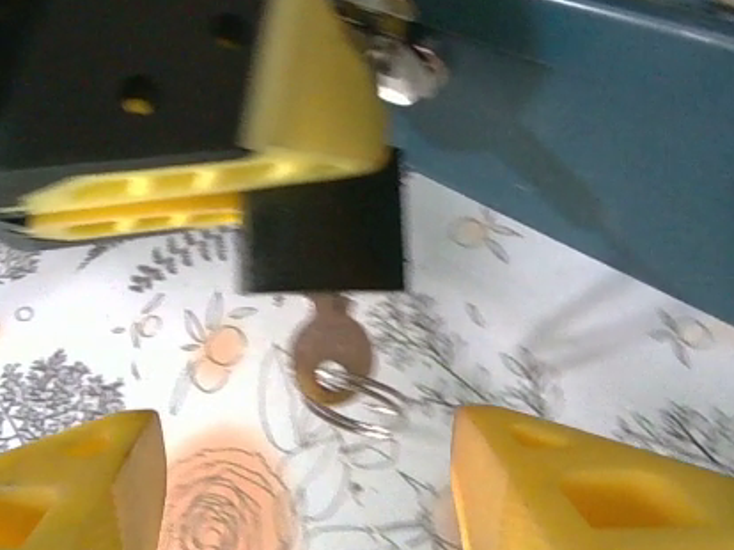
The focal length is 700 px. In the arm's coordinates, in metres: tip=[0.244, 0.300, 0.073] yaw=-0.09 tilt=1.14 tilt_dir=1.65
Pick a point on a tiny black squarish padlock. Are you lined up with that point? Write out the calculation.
Tiny black squarish padlock: at (323, 229)
Going straight down, the gripper lands at: (407, 531)
Error right in the picture: about 0.000 m
Error up in the picture: about 0.040 m
Picture right, in the arm's axes = (cos(yaw), sin(yaw)) = (cos(-0.09), sin(-0.09)) = (0.996, -0.090)
Picture up, in the arm's axes = (-sin(yaw), cos(yaw)) = (0.090, 0.996)
Move = error right * picture right + error up * picture up = 0.000 * (0.996, -0.090) + 0.040 * (0.090, 0.996) = (0.004, 0.040) m
New position = tip + move = (0.244, 0.300) + (0.004, 0.040) = (0.248, 0.340) m
Distance to move = sqrt(0.004^2 + 0.040^2) = 0.040 m
Lined up (within 0.02 m)? 0.040 >= 0.02, so no
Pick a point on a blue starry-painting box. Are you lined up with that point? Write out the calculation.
Blue starry-painting box: at (614, 135)
Going straight down, the gripper lands at: (407, 531)
Error right in the picture: about 0.052 m
Error up in the picture: about 0.046 m
Picture right, in the arm's axes = (cos(yaw), sin(yaw)) = (cos(-0.09), sin(-0.09)) = (0.996, -0.090)
Picture up, in the arm's axes = (-sin(yaw), cos(yaw)) = (0.090, 0.996)
Move = error right * picture right + error up * picture up = 0.052 * (0.996, -0.090) + 0.046 * (0.090, 0.996) = (0.056, 0.041) m
New position = tip + move = (0.244, 0.300) + (0.056, 0.041) = (0.300, 0.341) m
Distance to move = sqrt(0.056^2 + 0.041^2) = 0.069 m
Lined up (within 0.02 m)? 0.069 >= 0.02, so no
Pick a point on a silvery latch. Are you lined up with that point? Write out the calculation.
Silvery latch: at (387, 55)
Going straight down, the gripper lands at: (407, 531)
Error right in the picture: about 0.018 m, after correcting for the viewing angle (in raw pixels, the point is left of the landing spot)
Error up in the picture: about 0.069 m
Picture right, in the arm's axes = (cos(yaw), sin(yaw)) = (cos(-0.09), sin(-0.09)) = (0.996, -0.090)
Picture up, in the arm's axes = (-sin(yaw), cos(yaw)) = (0.090, 0.996)
Move = error right * picture right + error up * picture up = 0.018 * (0.996, -0.090) + 0.069 * (0.090, 0.996) = (0.024, 0.067) m
New position = tip + move = (0.244, 0.300) + (0.024, 0.067) = (0.268, 0.367) m
Distance to move = sqrt(0.024^2 + 0.067^2) = 0.071 m
Lined up (within 0.02 m)? 0.071 >= 0.02, so no
